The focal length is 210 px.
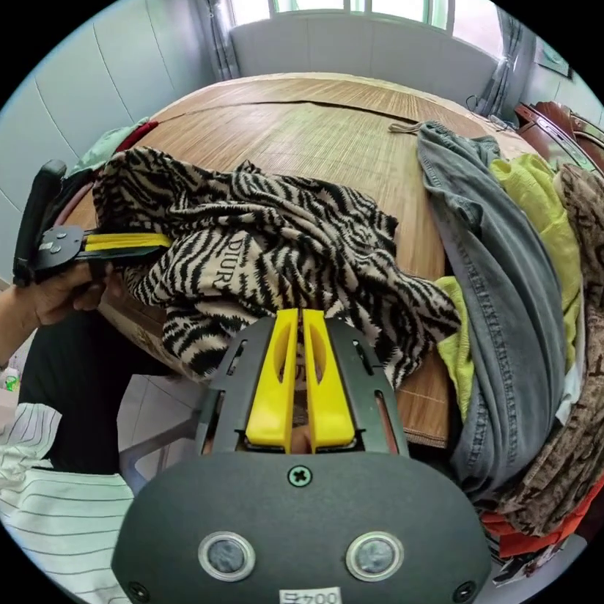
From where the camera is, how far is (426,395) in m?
0.173

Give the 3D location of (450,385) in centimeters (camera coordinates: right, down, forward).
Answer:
(16.0, 8.6, 17.5)

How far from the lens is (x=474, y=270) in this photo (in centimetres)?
19.1

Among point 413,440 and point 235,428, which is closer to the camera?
point 235,428

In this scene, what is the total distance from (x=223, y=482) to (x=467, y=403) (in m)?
0.233

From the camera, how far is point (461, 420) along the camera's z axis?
0.156 meters

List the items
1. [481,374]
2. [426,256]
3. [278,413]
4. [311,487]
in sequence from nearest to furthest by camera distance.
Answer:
[311,487] < [278,413] < [481,374] < [426,256]

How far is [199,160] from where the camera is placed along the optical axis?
35.6 cm

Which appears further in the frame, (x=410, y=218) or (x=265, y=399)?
(x=410, y=218)

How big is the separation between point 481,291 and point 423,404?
0.143 m

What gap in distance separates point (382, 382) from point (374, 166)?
37.0 centimetres

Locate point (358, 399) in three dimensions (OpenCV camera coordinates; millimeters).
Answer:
(21, 35, 67)

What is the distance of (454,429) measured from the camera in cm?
15.5

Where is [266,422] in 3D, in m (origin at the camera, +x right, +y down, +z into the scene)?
(-0.012, 0.039, 0.060)

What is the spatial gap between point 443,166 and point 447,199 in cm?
10.2

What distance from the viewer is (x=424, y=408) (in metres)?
0.168

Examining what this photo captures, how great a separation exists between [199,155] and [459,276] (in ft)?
1.765

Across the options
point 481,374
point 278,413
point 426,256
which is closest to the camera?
point 278,413

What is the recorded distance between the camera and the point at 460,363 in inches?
6.80

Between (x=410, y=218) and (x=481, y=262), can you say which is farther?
(x=410, y=218)

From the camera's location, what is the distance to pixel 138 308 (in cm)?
22.5

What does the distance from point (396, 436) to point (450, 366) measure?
17.6 centimetres

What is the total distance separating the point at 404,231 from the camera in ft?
0.827
